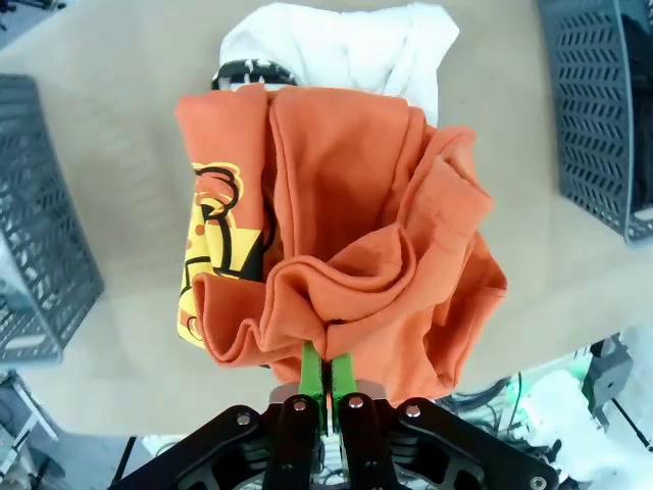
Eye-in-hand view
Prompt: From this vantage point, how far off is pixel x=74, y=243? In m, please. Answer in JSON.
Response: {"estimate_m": 0.339}

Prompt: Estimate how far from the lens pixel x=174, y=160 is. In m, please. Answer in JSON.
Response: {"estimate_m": 0.336}

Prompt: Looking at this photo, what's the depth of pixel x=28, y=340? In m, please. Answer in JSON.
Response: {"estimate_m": 0.324}

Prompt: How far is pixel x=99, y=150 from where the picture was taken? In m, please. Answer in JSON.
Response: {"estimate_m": 0.325}

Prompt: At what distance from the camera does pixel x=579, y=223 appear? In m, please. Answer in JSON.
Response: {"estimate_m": 0.386}

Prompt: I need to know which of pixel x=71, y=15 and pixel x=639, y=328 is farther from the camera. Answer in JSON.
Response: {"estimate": "pixel x=639, y=328"}

